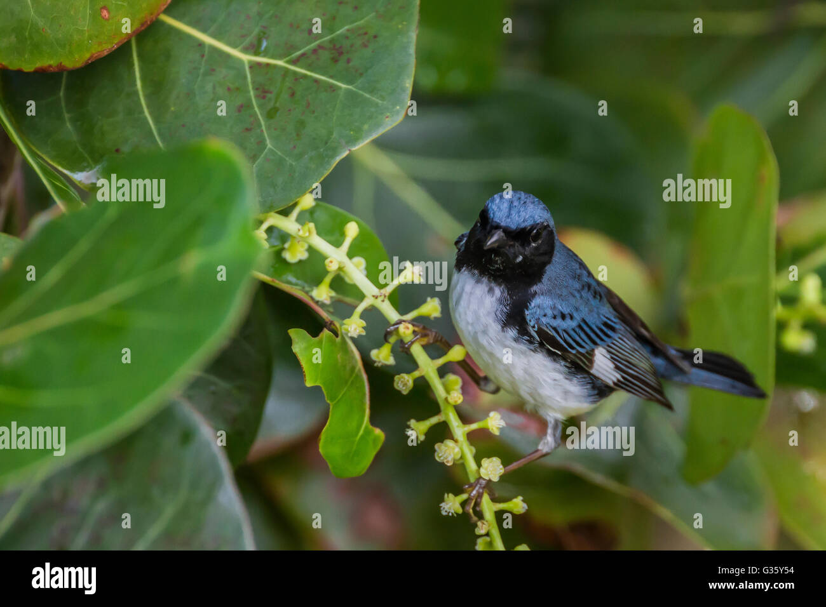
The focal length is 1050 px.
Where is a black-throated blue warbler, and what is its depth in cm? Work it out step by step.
Position in the image: (559, 326)
Edge pixels: (457, 253), (762, 397)
Apparent size = √((762 − 457)² + (397 − 253)²) = 337 px
Real size ≈ 11.2 cm
Distance = focal length × real size ÷ apparent size = 1050 × 11.2 ÷ 337 = 34.9 cm
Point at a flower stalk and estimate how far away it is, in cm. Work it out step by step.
Position in the image: (385, 356)
Edge pixels: (300, 200), (504, 546)
Apparent size = √((504 − 300)² + (546 − 200)²) = 402 px
Real size ≈ 10.8 cm
Distance = focal length × real size ÷ apparent size = 1050 × 10.8 ÷ 402 = 28.2 cm
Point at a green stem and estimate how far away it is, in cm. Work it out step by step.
Position in the image: (415, 352)
Edge pixels: (276, 213), (504, 548)
Apparent size = √((504 − 276)² + (548 − 213)²) = 405 px
Real size ≈ 10.8 cm
Distance = focal length × real size ÷ apparent size = 1050 × 10.8 ÷ 405 = 28.0 cm
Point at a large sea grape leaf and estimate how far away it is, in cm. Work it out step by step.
Position in the image: (734, 284)
Edge pixels: (720, 469), (740, 112)
Apparent size = √((740 − 720)² + (469 − 112)²) = 358 px
Real size ≈ 11.7 cm
Distance = focal length × real size ÷ apparent size = 1050 × 11.7 ÷ 358 = 34.3 cm
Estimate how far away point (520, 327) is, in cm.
34.5
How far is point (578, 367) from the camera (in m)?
0.359
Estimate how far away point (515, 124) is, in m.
0.432
